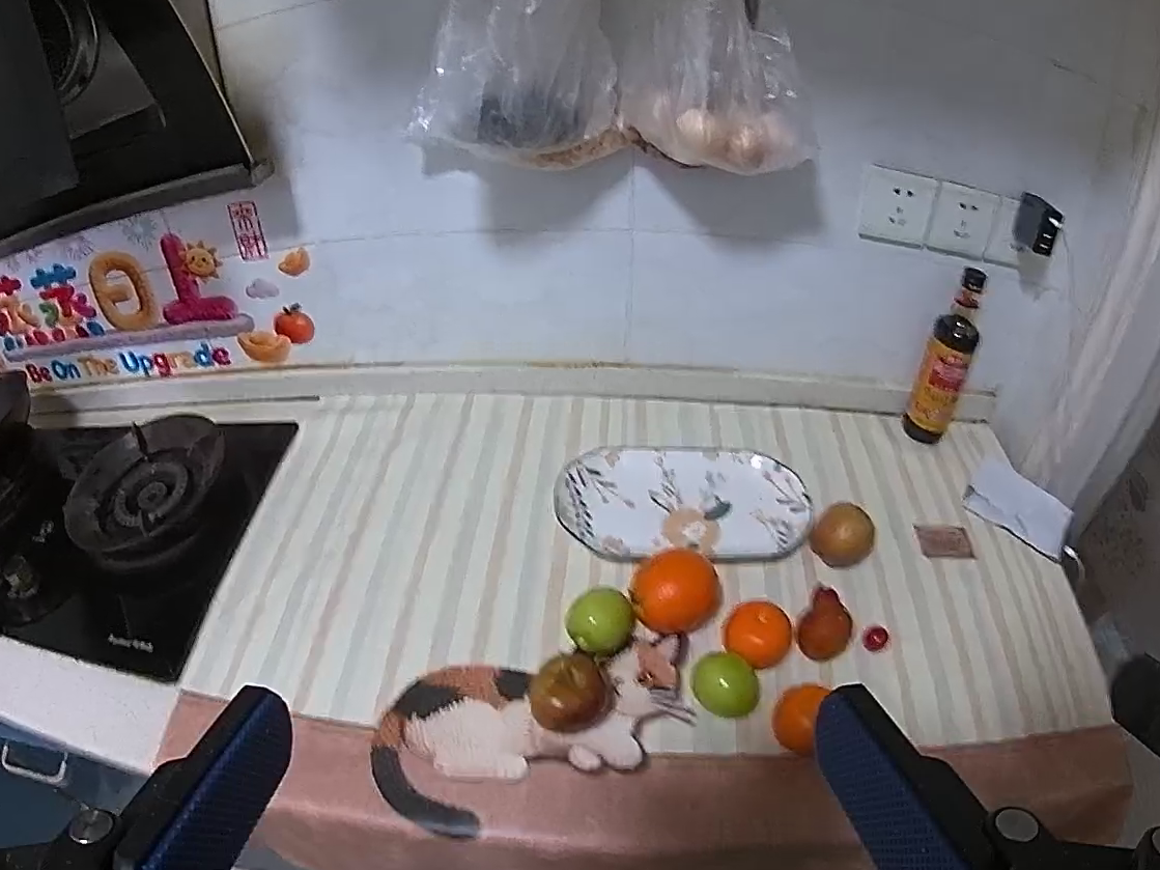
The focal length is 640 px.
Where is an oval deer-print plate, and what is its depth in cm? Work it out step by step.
Location: (630, 503)
Opposite edges: (555, 502), (811, 505)
Size in pixels = √((811 − 555)² + (505 − 502)²) = 256 px
Actual size ≈ 28.2 cm
Distance = focal length × actual size ÷ size in pixels = 640 × 28.2 ÷ 256 = 70.5 cm
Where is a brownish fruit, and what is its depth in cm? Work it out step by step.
Location: (567, 690)
Opposite edges: (529, 703), (605, 681)
Size in pixels = √((605 − 529)² + (703 − 681)²) = 79 px
Actual size ≈ 6.4 cm
Distance = focal length × actual size ÷ size in pixels = 640 × 6.4 ÷ 79 = 51.8 cm
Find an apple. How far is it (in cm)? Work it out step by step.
Location: (601, 615)
Opposite edges: (565, 621), (633, 621)
Size in pixels = 633 − 565 = 68 px
Actual size ≈ 6.1 cm
Distance = focal length × actual size ÷ size in pixels = 640 × 6.1 ÷ 68 = 57.4 cm
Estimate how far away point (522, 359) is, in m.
0.819
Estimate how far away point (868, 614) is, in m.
0.587
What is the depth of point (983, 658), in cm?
53.6
